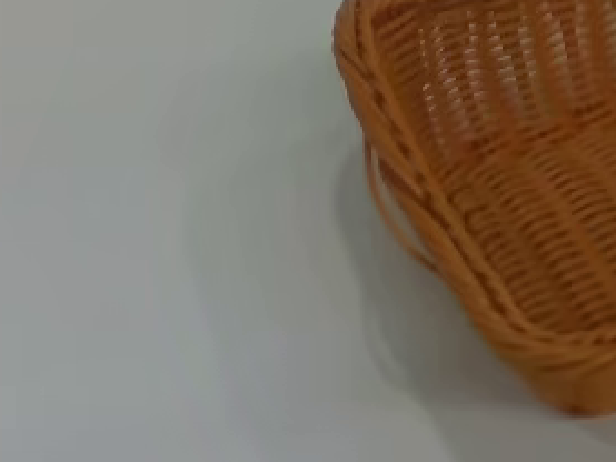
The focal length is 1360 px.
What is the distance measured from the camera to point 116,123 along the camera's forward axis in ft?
2.13

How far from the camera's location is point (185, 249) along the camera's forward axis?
599mm

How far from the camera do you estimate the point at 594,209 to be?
0.58 metres

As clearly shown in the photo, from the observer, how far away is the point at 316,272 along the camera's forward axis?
0.58 metres

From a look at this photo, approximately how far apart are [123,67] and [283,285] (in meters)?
0.15

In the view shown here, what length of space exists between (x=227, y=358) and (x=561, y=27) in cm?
20.3

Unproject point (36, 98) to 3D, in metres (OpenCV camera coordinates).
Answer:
(-0.126, -0.061, 0.664)

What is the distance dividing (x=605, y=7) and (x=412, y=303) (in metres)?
0.16

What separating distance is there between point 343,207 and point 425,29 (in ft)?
0.28

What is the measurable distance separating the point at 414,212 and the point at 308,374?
10.9 centimetres

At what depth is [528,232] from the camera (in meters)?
0.58

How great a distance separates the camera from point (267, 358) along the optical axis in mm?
557

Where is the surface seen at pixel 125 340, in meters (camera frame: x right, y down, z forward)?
(-0.075, 0.046, 0.575)

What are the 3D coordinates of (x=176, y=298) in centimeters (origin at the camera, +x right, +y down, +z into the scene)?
(-5.5, 2.9, 58.4)

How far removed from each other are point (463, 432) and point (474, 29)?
0.18 meters

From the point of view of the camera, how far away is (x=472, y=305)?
1.439 ft

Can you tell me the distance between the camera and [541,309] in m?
0.55

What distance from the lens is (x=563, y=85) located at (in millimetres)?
602
